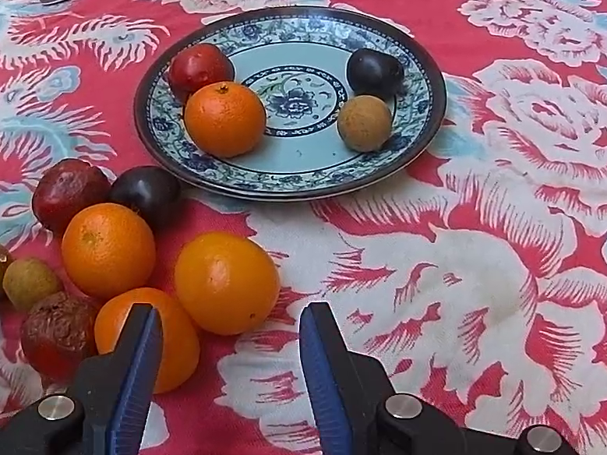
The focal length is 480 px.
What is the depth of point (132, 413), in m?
0.083
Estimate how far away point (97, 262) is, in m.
0.153
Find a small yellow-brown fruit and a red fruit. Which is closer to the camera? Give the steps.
Small yellow-brown fruit: at (364, 125), depth: about 18.8 cm
Red fruit: at (199, 65), depth: about 21.6 cm
Depths: 18.8 < 21.6
Answer: small yellow-brown fruit
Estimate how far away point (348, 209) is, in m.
0.185
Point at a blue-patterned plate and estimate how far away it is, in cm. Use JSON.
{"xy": [291, 54], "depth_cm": 25.6}
